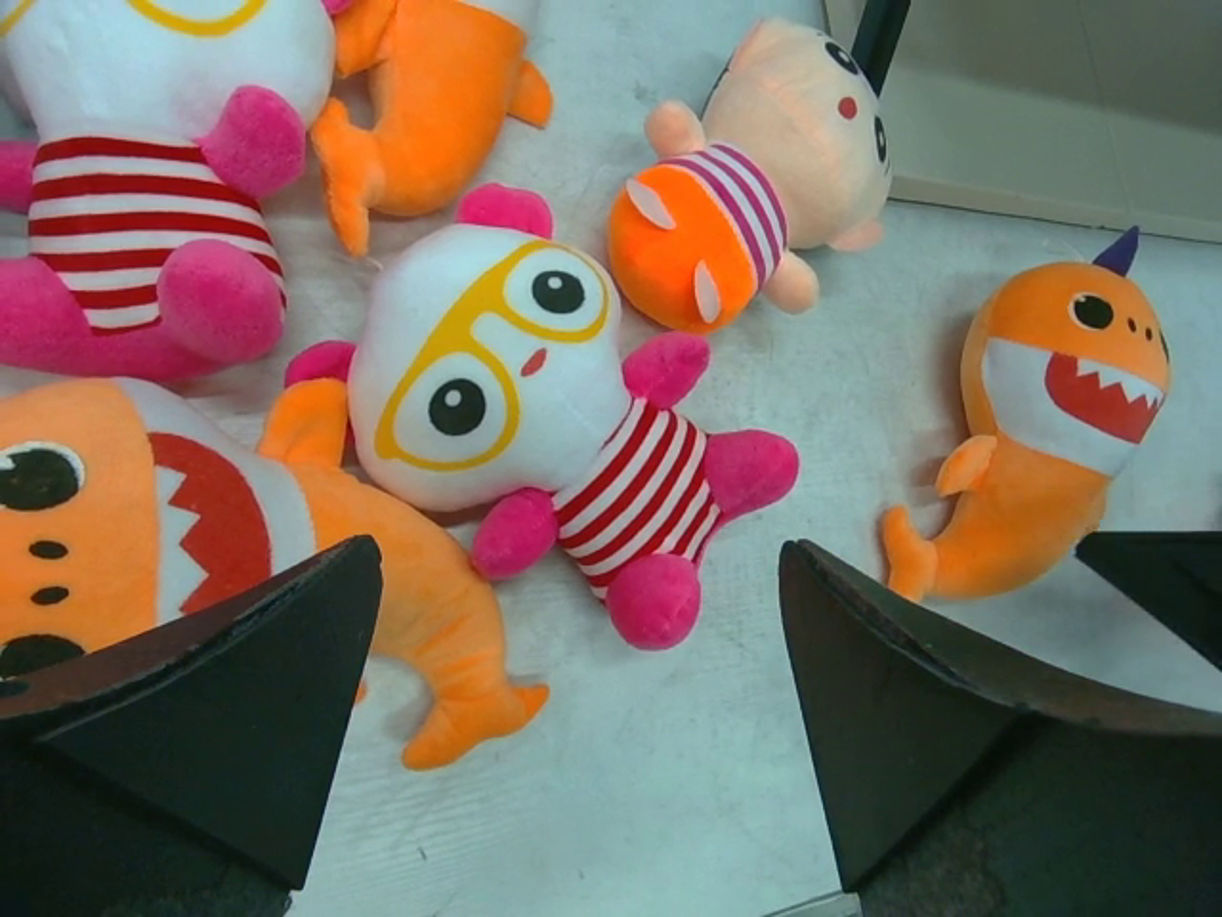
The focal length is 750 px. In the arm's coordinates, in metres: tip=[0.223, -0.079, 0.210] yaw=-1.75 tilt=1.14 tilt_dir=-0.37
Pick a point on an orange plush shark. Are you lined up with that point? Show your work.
Orange plush shark: at (1066, 362)
Where the gripper would land if it went straight down: (447, 589)
Gap right in the image ≈ 0.314 m
Gap up in the image ≈ 0.127 m
Image right, in the arm's axes = (cos(yaw), sin(yaw)) = (cos(-1.75), sin(-1.75)) = (-0.178, -0.984)
Image up, in the arm's axes = (-sin(yaw), cos(yaw)) = (0.984, -0.178)
Move = gap right × image right + gap up × image up = 0.314 × (-0.178, -0.984) + 0.127 × (0.984, -0.178) = (0.069, -0.332) m
Target = tip + move = (0.223, -0.079) + (0.069, -0.332) = (0.292, -0.411) m
Distance to move = √(0.069² + (-0.332)²) = 0.339 m
Lined up (within 0.02 m)? 0.339 ≥ 0.02, so no
